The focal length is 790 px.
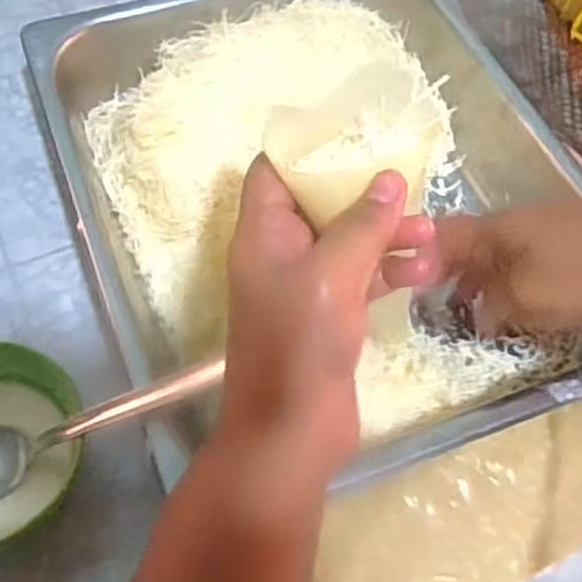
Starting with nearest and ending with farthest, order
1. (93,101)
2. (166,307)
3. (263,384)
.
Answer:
1. (263,384)
2. (166,307)
3. (93,101)

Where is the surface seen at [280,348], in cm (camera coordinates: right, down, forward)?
(-0.4, 1.9, 26.8)

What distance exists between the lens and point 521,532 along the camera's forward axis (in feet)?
1.189

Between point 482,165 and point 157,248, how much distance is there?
0.198 m

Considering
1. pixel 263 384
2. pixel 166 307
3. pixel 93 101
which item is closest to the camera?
pixel 263 384

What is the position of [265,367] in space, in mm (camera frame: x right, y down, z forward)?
(-9, 26, 269)

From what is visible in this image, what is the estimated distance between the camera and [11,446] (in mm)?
364

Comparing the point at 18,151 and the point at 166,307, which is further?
the point at 18,151

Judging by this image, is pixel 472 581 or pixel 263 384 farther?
pixel 472 581

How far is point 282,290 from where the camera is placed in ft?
0.886

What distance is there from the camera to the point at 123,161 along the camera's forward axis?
0.436 meters

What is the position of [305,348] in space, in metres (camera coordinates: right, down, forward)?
(0.005, 0.019, 0.268)

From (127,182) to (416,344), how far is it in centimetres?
18.2

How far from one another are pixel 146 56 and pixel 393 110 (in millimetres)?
234

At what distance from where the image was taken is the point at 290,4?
0.495 m

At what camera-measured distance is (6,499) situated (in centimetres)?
34.6

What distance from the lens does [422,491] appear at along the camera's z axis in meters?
0.363

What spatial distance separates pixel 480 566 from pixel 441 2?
32.7 centimetres

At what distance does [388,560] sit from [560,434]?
10.6 cm

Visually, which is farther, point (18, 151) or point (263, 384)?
point (18, 151)

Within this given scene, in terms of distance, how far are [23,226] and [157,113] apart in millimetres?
107

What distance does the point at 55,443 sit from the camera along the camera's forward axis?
1.198 feet

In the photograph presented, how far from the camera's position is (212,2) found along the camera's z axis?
493 millimetres
